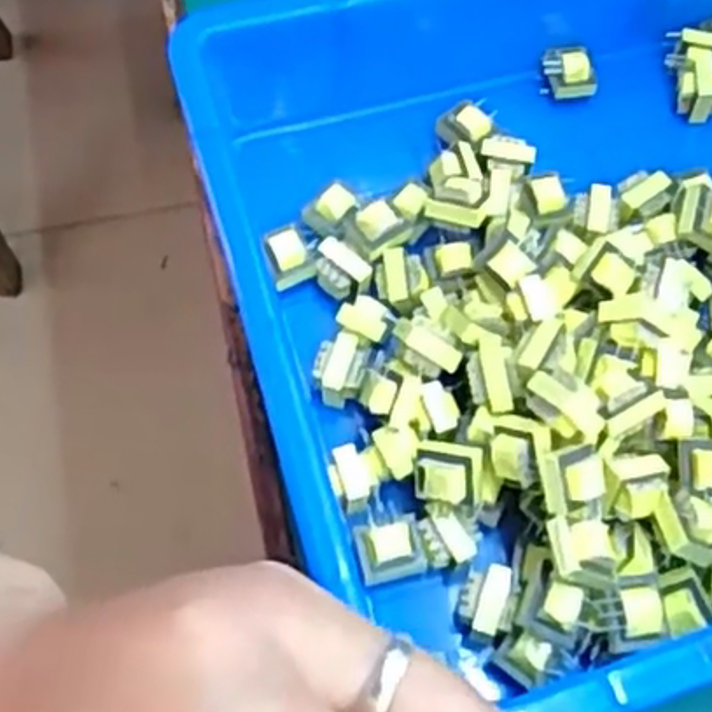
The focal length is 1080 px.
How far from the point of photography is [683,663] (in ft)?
0.919

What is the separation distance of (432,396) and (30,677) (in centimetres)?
16.9

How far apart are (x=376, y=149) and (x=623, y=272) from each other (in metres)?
0.116

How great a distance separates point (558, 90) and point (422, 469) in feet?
0.562

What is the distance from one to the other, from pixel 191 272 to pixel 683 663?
1.002 meters

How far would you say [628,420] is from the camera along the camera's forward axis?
324 millimetres

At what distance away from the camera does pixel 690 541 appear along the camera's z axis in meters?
0.321

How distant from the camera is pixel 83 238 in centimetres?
120.4

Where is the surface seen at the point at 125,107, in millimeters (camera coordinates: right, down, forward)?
(-287, -310, 1311)

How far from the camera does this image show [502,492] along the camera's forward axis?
0.344 metres

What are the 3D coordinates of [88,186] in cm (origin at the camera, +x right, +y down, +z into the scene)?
(-32.5, -20.9, 129.6)

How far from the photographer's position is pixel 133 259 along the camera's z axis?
1.217 meters

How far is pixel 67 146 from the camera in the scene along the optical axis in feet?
4.303

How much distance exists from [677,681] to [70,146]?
116.9cm

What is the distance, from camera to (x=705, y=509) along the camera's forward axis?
1.063ft

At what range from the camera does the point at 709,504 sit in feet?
1.062

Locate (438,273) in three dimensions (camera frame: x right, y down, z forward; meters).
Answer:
(0.029, -0.030, 0.377)

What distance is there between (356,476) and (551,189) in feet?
0.423
